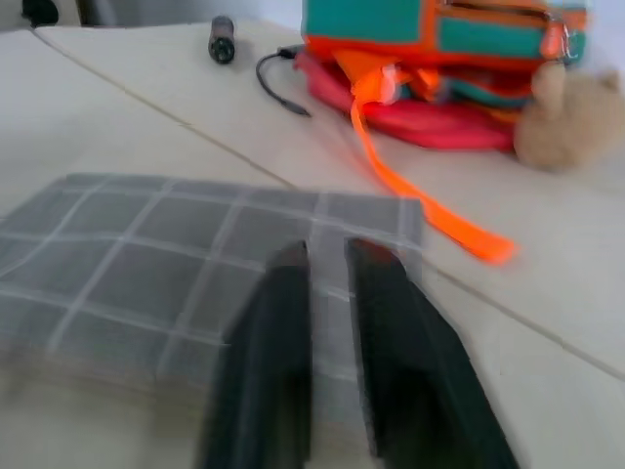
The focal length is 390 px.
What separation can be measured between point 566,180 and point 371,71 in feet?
0.62

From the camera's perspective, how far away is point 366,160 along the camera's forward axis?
33.7 cm

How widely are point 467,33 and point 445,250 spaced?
21.9 centimetres

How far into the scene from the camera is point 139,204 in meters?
0.22

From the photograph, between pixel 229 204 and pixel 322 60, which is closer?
pixel 229 204

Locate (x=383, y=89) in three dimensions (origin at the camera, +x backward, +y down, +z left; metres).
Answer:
(-0.352, -0.132, -0.067)

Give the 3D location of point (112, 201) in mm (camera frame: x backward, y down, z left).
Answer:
(-219, -18, 112)

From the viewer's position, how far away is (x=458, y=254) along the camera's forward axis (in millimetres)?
228

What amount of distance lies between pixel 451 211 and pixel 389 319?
0.22 meters

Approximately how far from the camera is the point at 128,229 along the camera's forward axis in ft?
0.65

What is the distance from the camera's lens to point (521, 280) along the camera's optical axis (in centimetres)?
21.2

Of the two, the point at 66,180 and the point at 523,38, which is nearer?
the point at 66,180

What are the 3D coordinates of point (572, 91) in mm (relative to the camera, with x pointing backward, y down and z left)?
(-317, -118, -218)

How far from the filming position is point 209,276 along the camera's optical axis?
17.0cm

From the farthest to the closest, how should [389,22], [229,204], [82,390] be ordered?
[389,22] > [229,204] > [82,390]

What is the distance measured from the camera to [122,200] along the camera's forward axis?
21.8cm

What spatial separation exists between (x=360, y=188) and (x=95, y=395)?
0.21 m

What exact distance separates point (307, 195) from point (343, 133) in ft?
0.60

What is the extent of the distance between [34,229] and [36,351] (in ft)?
0.28

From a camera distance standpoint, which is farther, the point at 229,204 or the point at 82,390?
the point at 229,204

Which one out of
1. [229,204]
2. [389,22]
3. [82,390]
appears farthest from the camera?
[389,22]

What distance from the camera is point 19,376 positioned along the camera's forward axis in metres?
0.14

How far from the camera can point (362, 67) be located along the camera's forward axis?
350mm
